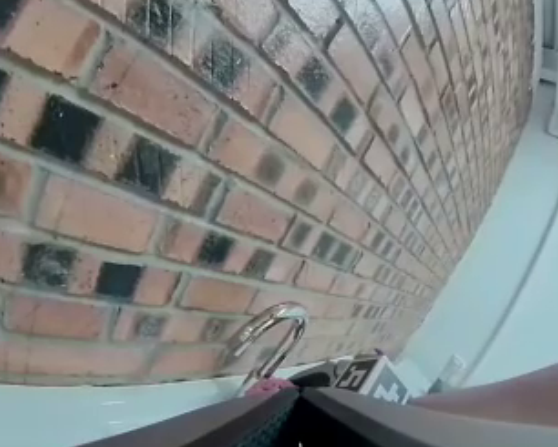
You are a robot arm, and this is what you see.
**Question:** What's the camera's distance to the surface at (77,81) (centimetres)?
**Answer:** About 18.3 cm.

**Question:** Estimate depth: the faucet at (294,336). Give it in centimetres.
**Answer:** About 39.4 cm.

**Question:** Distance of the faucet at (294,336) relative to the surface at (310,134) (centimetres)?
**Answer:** About 29.3 cm.

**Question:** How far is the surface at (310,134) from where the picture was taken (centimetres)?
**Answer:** About 35.1 cm.

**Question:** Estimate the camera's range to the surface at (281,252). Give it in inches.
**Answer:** About 16.3 in.

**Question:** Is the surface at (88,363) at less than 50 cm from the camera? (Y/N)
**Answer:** Y.

